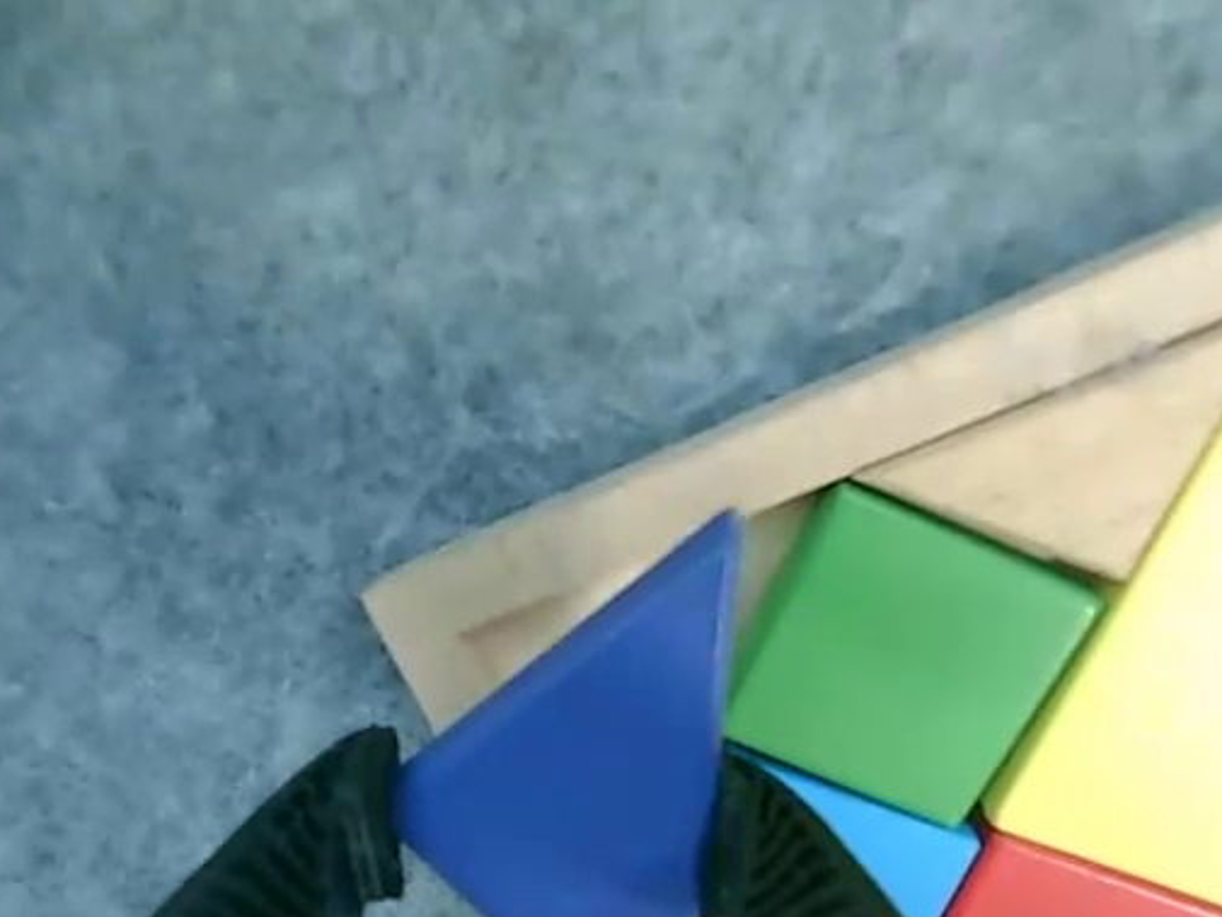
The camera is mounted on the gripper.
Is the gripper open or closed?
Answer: It is closed around a dark blue piece.
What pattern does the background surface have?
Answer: Mottled blue-grey with dark specks
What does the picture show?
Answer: A black gripper holds a dark blue triangular piece over a wooden tray containing colourful flat puzzle pieces.
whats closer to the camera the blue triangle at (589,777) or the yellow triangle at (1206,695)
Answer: The blue triangle is in front.
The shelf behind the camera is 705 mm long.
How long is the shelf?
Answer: 705 mm
